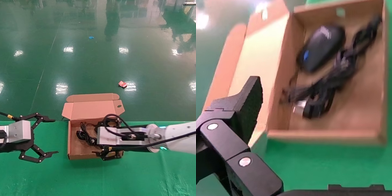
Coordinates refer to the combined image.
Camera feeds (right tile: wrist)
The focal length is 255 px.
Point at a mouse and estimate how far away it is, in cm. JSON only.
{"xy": [321, 45], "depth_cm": 44.4}
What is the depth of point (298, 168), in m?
0.40
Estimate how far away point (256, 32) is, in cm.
56.4
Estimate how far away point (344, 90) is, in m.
0.42
